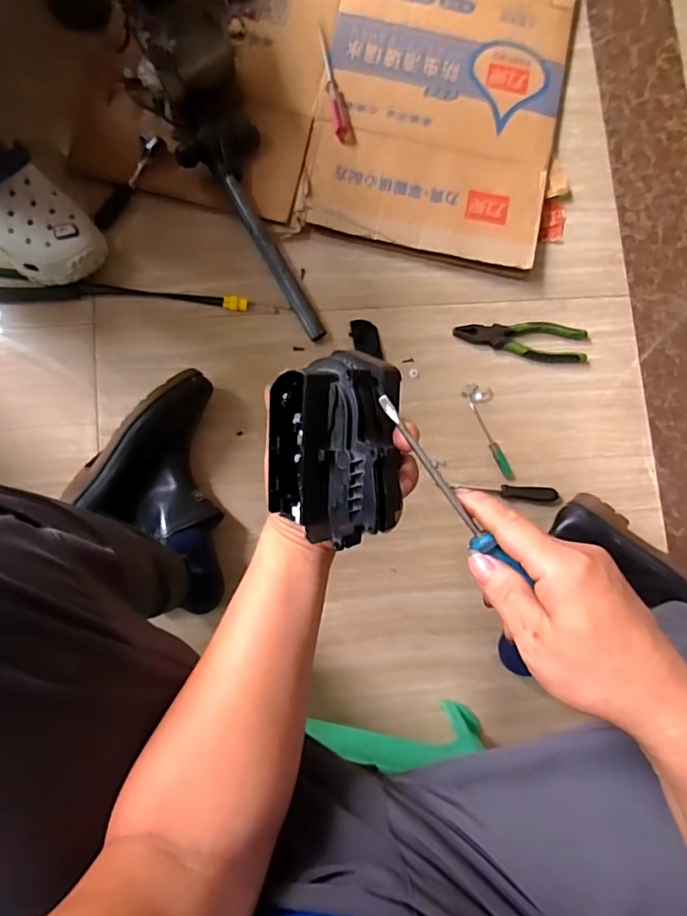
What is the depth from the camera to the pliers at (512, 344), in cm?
77.7
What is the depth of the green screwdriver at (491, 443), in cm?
76.3
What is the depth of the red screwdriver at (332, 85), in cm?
78.1
